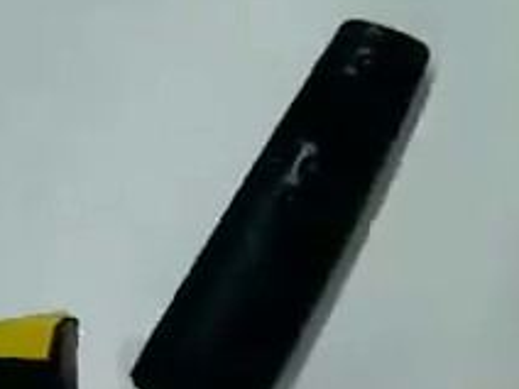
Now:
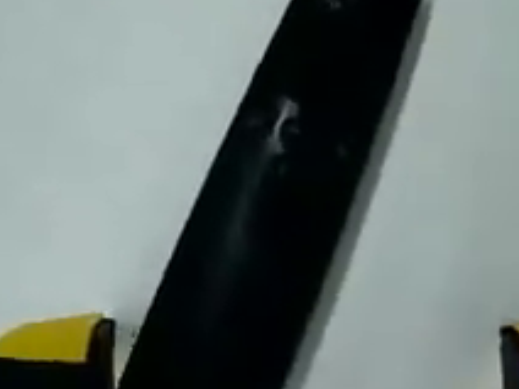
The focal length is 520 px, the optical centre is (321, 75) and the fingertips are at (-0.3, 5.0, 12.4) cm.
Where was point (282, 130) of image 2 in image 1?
[301, 167]
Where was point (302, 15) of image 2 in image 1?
[323, 78]
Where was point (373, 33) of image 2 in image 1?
[381, 97]
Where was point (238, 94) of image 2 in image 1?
[259, 135]
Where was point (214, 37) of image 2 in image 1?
[242, 87]
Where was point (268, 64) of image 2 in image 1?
[291, 116]
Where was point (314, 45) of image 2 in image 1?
[331, 102]
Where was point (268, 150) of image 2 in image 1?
[284, 182]
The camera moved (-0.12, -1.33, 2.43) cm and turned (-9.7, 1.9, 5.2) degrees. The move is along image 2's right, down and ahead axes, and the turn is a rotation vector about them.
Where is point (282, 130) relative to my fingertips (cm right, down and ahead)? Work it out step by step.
In image 1: (301, 167)
Lens distortion: small
Corrected for the turn = (301, 167) rotated by (9.7, -1.9, -5.2) degrees = (288, 80)
Disparity in y = 80 - 130 = -50 px
Pixels from centre = 80 - 75 = 5 px
Depth = (focal length * move down - pixels from centre * move ahead) / disparity = (520 * (-1.33) - 5 * 2.43) / (-50) = (-691.6 - 12.15) / (-50) = -703.75 / (-50) = 14.1 cm
Right of the camera = (x - centre x) * depth / focal length = (282 - 321) * 14.1 / 520 = -1.1 cm
Down from the camera = (y - centre y) * depth / focal length = (130 - 75) * 14.1 / 520 = 1.5 cm
From the fingertips = (right, down, depth) - fingertips = (-1.1, 1.5, 14.1) - (-0.3, 5.0, 12.4) = (-0.8, -3.5, 1.7) cm
Between the fingers? no
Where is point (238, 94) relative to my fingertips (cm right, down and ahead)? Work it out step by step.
In image 1: (259, 135)
Lens distortion: small
Corrected for the turn = (259, 135) rotated by (9.7, -1.9, -5.2) degrees = (244, 53)
Disparity in y = 53 - 94 = -41 px
Pixels from centre = 53 - 75 = -22 px
Depth = (focal length * move down - pixels from centre * move ahead) / disparity = (520 * (-1.33) - (-22) * 2.43) / (-41) = (-691.6 - (-53.46)) / (-41) = -638.14 / (-41) = 15.6 cm
Right of the camera = (x - centre x) * depth / focal length = (238 - 321) * 15.6 / 520 = -2.5 cm
Down from the camera = (y - centre y) * depth / focal length = (94 - 75) * 15.6 / 520 = 0.6 cm
From the fingertips = (right, down, depth) - fingertips = (-2.5, 0.6, 15.6) - (-0.3, 5.0, 12.4) = (-2.2, -4.4, 3.2) cm
Between the fingers? no
